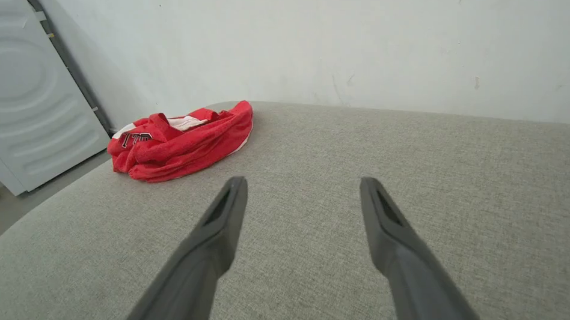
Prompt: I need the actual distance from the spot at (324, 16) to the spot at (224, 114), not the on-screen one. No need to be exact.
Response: 29 cm

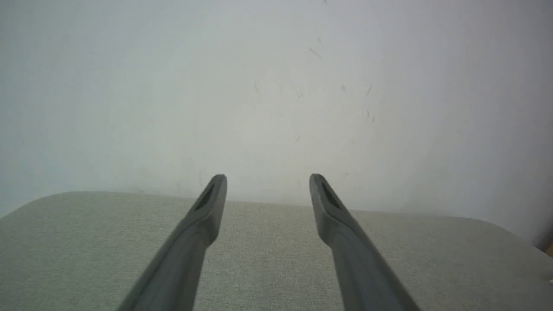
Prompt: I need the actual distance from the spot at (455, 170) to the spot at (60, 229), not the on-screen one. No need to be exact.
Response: 90 cm

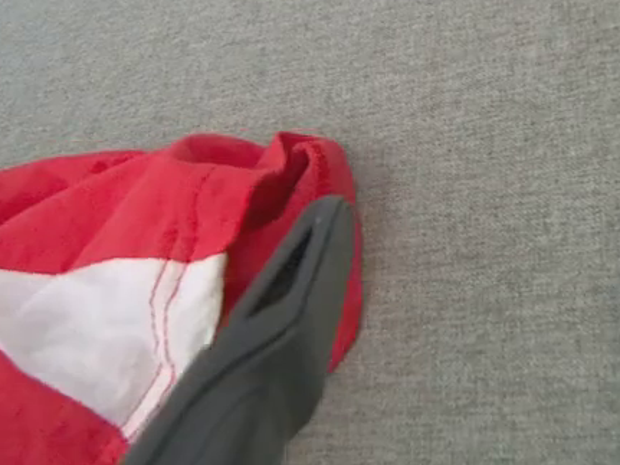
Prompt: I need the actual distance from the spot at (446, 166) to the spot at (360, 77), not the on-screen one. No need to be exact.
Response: 5 cm

